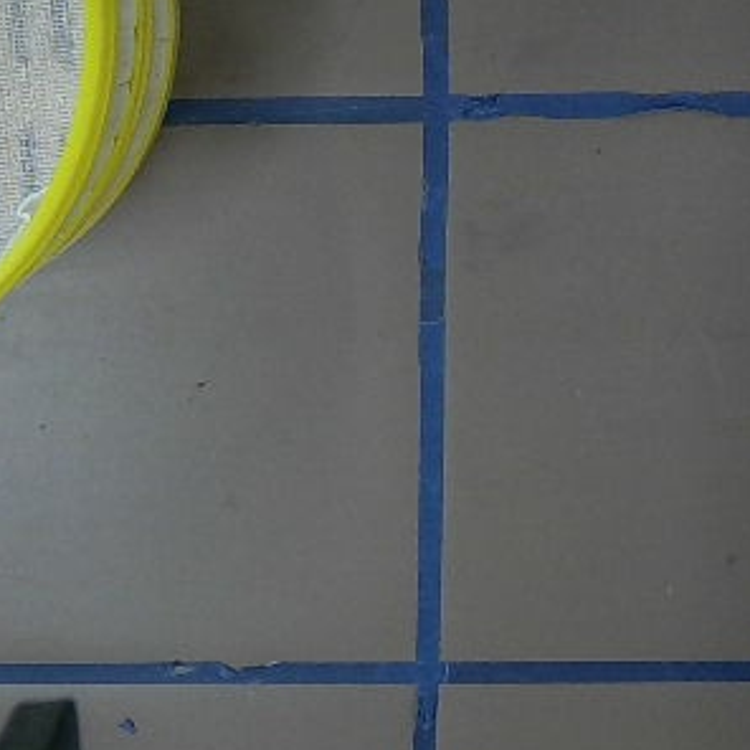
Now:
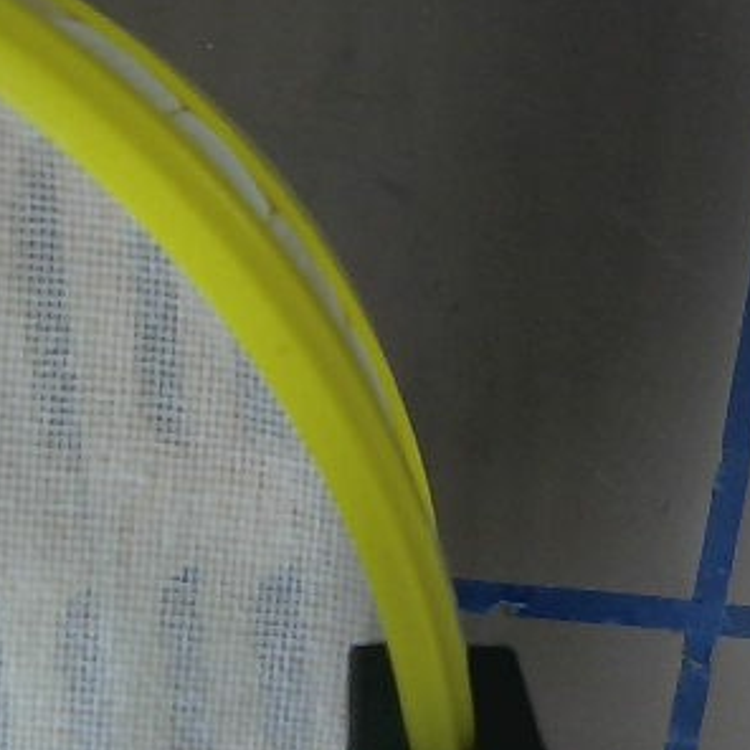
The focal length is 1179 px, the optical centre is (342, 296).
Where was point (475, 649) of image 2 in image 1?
on the gripper
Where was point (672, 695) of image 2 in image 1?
out of view
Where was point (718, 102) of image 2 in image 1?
out of view
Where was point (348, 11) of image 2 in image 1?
out of view
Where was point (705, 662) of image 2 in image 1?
out of view
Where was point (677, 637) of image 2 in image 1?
out of view
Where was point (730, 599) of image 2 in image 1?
out of view
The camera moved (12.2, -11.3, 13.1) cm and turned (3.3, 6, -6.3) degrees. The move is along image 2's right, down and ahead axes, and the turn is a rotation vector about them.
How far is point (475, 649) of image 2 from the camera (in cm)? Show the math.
Match in image 1: it moves with the camera, so can't triangulate
Estimated depth ≈ 15.8 cm
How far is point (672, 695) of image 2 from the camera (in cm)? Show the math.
Match in image 1: out of view, so can't triangulate
Estimated depth ≈ 34.8 cm
